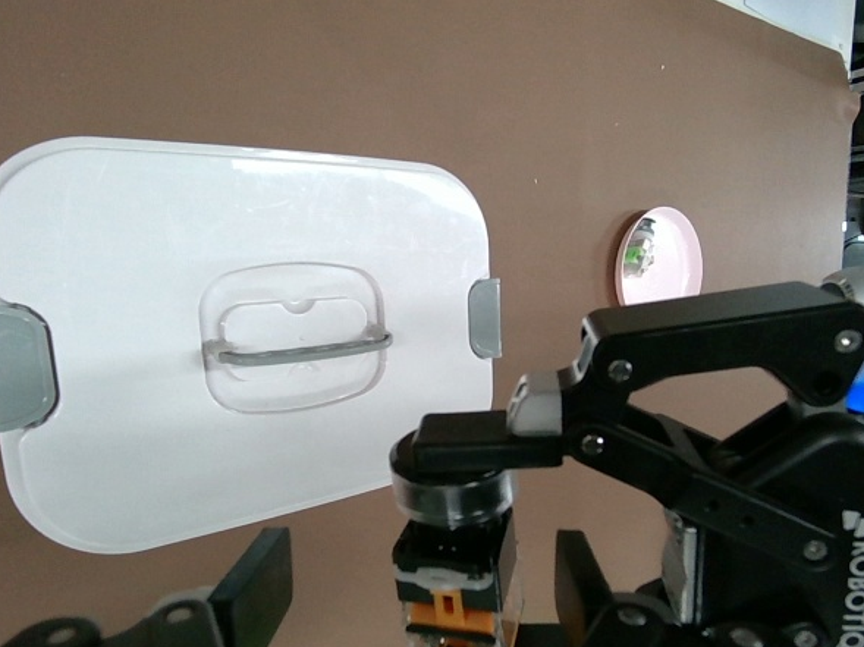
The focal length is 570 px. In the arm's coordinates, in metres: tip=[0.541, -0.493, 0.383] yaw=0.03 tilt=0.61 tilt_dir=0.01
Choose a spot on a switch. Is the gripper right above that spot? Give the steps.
Switch: pixel (456, 583)
Going straight down, the gripper lands at: (422, 570)
Gap right in the image ~ -0.002 m
Gap up in the image ~ 0.006 m (as if seen from straight overhead; perspective puts the point's pixel below the landing spot)
Image right, in the arm's axes = (cos(yaw), sin(yaw)) = (cos(0.03), sin(0.03)) = (1.000, 0.030)
Image up, in the arm's axes = (-sin(yaw), cos(yaw)) = (-0.030, 1.000)
Move = gap right * image right + gap up * image up = -0.002 * (1.000, 0.030) + 0.006 * (-0.030, 1.000) = (-0.002, 0.006) m
Goal = tip + move = (0.541, -0.493) + (-0.002, 0.006) = (0.539, -0.487) m
Distance to move = sqrt((-0.002)**2 + 0.006**2) = 0.006 m
Lined up (within 0.02 m)? 0.006 < 0.02, so yes
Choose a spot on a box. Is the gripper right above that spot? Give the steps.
Box: pixel (204, 291)
Going straight down, the gripper lands at: (422, 570)
Gap right in the image ~ -0.009 m
Gap up in the image ~ 0.085 m
Image right, in the arm's axes = (cos(yaw), sin(yaw)) = (cos(0.03), sin(0.03)) = (1.000, 0.030)
Image up, in the arm's axes = (-sin(yaw), cos(yaw)) = (-0.030, 1.000)
Move = gap right * image right + gap up * image up = -0.009 * (1.000, 0.030) + 0.085 * (-0.030, 1.000) = (-0.012, 0.085) m
Goal = tip + move = (0.541, -0.493) + (-0.012, 0.085) = (0.529, -0.408) m
Distance to move = sqrt((-0.012)**2 + 0.085**2) = 0.086 m
Lined up (within 0.02 m)? 0.086 >= 0.02, so no
